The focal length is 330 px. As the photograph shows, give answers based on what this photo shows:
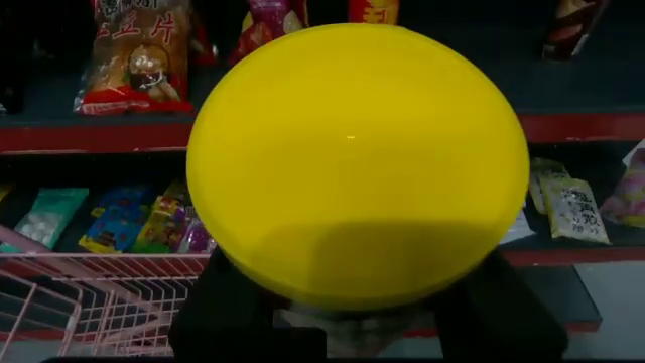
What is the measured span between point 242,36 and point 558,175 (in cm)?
88.6

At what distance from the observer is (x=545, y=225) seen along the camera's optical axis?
82.5 centimetres

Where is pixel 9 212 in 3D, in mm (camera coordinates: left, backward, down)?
(854, -871, 65)

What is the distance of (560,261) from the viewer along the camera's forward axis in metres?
0.81

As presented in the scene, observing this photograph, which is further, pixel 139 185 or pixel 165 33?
pixel 139 185

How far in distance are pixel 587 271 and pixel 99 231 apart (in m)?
1.66

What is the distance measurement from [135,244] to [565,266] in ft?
4.62

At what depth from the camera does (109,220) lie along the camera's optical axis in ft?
2.77

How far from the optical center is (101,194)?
2.989 feet

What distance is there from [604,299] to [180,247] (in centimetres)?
148.4

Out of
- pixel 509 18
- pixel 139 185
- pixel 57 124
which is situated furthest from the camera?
pixel 139 185

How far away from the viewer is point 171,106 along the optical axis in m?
0.49

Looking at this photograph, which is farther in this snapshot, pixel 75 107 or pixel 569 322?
pixel 569 322

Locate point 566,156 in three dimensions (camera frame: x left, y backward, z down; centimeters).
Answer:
(-70.9, -95.3, -9.2)

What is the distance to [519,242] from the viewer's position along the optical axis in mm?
796

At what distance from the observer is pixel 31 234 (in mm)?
799

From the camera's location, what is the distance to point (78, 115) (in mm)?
495

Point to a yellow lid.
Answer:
[358,150]
